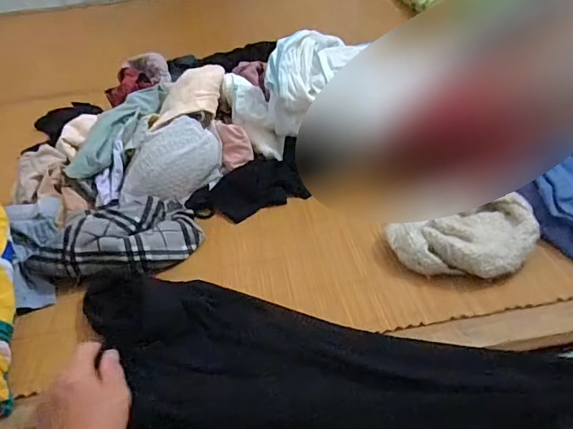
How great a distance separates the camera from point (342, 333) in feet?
1.628

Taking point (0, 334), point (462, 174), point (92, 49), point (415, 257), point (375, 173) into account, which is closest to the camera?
point (0, 334)

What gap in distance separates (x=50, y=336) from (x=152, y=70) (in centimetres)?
58.1

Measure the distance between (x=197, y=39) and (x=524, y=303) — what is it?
1619 millimetres

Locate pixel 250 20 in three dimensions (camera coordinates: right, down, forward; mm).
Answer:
(-144, -773, 1788)

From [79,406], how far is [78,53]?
1559 millimetres

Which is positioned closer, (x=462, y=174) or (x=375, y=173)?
(x=462, y=174)

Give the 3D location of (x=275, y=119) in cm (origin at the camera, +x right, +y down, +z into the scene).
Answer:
(-1.8, -15.8, 74.7)

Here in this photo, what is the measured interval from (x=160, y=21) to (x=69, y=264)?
1.407 meters

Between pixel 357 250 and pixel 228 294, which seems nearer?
pixel 228 294

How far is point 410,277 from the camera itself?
563 mm

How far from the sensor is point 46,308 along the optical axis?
58.8cm

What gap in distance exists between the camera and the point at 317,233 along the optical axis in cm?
65.5

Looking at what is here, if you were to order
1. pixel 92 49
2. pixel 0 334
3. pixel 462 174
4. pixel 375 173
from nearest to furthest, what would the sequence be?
pixel 0 334, pixel 462 174, pixel 375 173, pixel 92 49

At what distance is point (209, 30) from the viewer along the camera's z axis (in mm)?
1784

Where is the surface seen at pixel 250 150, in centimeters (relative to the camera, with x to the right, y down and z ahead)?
(-6.0, -10.6, 74.6)

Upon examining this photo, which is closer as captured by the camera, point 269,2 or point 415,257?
point 415,257

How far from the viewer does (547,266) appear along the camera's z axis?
0.573 meters

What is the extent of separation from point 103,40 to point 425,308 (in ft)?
5.301

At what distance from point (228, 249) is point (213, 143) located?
0.188 m

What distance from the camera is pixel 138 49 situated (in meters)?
1.720

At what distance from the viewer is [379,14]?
1.585 m

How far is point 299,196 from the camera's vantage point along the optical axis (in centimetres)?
74.3
